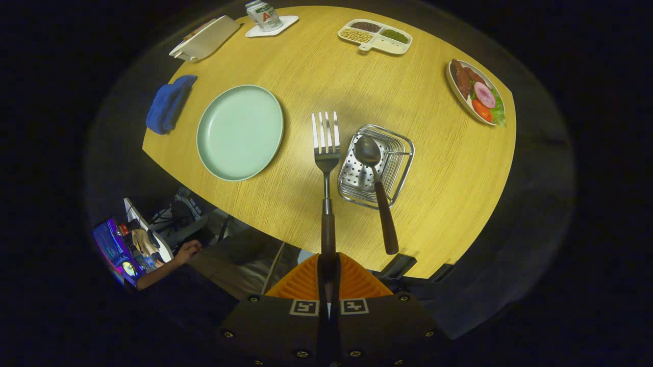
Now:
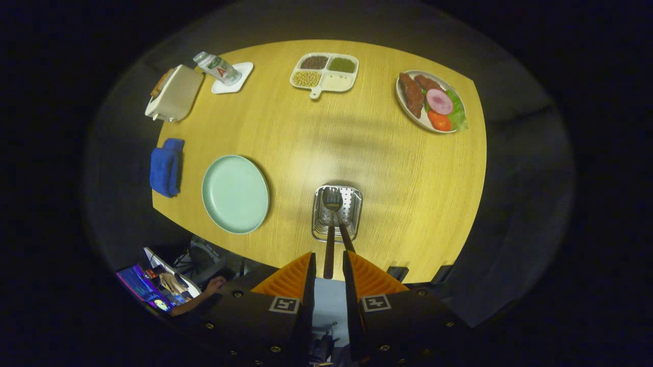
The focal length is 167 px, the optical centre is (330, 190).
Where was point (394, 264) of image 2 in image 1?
[403, 252]
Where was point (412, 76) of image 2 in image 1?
[463, 66]
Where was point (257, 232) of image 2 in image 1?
[253, 182]
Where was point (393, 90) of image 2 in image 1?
[443, 70]
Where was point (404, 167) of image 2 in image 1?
[443, 142]
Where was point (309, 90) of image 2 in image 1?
[357, 44]
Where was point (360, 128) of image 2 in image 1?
[406, 90]
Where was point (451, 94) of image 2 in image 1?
[495, 93]
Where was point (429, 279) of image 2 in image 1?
[428, 276]
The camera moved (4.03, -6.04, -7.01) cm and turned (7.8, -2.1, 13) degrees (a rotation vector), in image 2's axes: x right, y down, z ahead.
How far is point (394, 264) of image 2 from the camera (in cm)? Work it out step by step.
Match in image 1: (403, 252)
Lens distortion: too large to triangulate
Estimated depth ≈ 35.4 cm
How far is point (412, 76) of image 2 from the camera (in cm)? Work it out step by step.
Match in image 1: (463, 66)
Lens distortion: too large to triangulate
Estimated depth ≈ 27.8 cm
